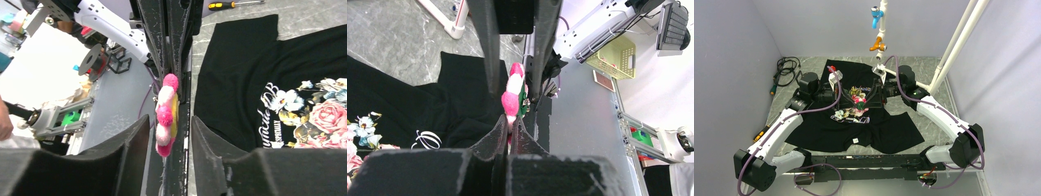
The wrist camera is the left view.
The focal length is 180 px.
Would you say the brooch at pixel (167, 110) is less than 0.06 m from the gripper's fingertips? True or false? true
